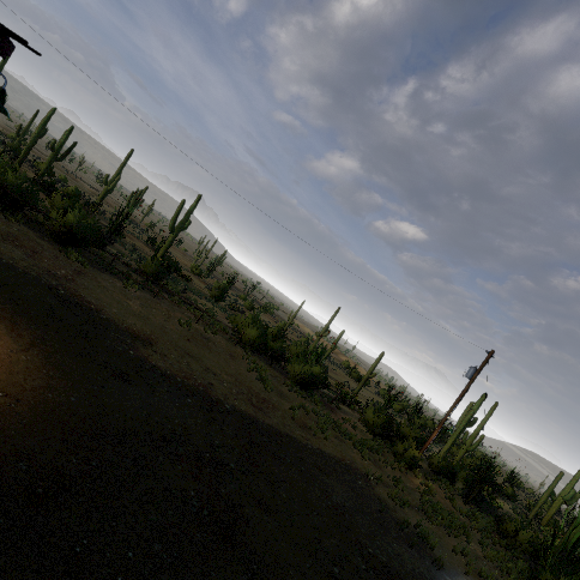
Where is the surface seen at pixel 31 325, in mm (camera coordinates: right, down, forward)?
(-5464, 753, 7820)

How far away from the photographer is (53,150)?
35.5 m

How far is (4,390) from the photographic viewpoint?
555 cm

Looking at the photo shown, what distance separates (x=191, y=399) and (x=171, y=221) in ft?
86.9

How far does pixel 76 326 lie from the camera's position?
9208mm

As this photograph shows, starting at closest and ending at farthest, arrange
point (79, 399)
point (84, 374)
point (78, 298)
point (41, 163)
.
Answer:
point (79, 399) → point (84, 374) → point (78, 298) → point (41, 163)

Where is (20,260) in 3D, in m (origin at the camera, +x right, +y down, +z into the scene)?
(-7.90, -0.85, 10.90)

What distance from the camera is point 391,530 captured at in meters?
11.6

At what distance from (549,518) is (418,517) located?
35130 millimetres

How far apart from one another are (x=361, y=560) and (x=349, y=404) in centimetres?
1955

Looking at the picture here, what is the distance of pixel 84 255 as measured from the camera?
59.5 feet

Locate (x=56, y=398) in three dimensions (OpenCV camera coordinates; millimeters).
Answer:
(-3951, 1838, 6247)

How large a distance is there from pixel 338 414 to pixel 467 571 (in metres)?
11.0

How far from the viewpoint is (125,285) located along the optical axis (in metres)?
16.9

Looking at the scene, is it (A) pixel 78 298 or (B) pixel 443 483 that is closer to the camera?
(A) pixel 78 298

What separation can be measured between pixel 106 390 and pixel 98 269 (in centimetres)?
1161

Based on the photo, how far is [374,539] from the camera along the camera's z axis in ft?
32.7

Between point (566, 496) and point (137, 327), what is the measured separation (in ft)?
151

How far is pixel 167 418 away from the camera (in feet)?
27.2

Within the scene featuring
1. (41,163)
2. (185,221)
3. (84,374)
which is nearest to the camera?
(84,374)

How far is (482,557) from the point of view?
15.5 m

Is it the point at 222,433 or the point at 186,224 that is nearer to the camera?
the point at 222,433

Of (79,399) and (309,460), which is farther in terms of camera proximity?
(309,460)
